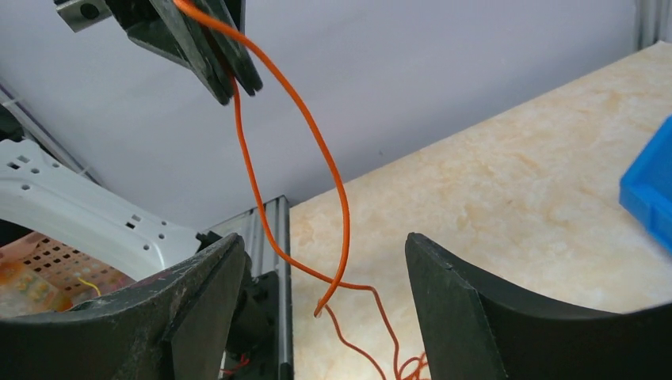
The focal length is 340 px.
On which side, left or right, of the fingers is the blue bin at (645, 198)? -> Right.
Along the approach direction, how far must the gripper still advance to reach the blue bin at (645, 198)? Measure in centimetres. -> 11.2 centimetres.
